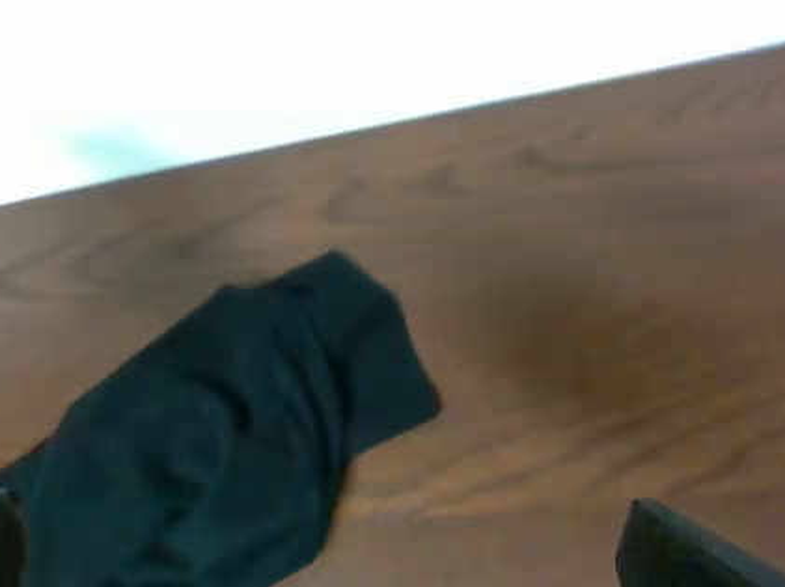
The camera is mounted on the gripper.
Input: Is the dark cloth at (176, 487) still farther away than 15 inches along the line the tool tip is pointing?
Output: No
Input: how much do we shift the wrist sideways to center the fingers on the dark cloth
Use inches. A rough figure will do.
Output: Left 4 inches
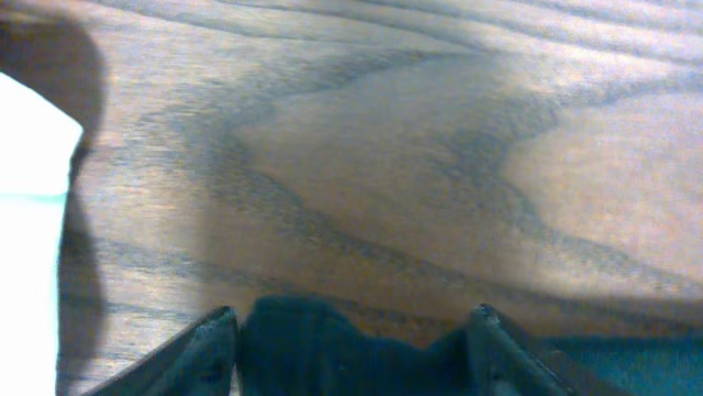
Input: Is the cloth at (40, 132) still farther away than 1.4 inches along the line the tool tip is pointing?
Output: No
Input: how much do we shift the wrist sideways to center the fingers on the cloth at (40, 132)
Use inches. A rough figure will do.
Output: Left 3 inches
